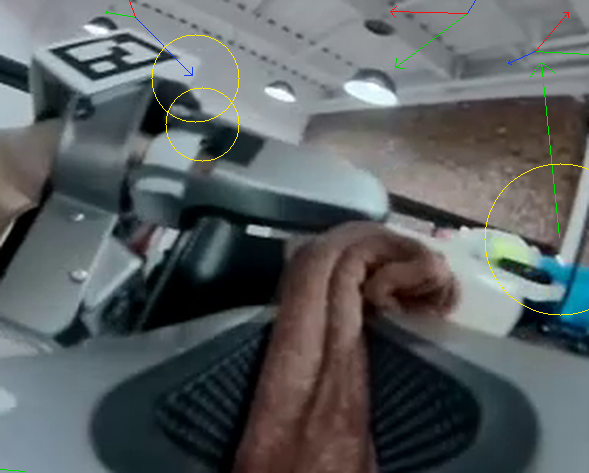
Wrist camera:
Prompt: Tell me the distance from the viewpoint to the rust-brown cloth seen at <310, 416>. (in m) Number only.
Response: 0.10

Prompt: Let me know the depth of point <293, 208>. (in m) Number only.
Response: 0.12

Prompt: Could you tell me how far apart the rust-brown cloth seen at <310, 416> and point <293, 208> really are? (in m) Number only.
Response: 0.07

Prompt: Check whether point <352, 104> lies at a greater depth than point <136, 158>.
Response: Yes

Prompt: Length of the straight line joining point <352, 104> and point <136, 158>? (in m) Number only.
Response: 5.34

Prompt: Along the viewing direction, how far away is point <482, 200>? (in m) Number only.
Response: 2.77

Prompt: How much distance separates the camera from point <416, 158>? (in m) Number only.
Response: 3.60

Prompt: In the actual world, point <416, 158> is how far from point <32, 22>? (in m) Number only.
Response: 6.23

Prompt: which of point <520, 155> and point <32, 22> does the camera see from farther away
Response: point <32, 22>

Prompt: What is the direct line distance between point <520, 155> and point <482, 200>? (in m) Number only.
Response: 0.55

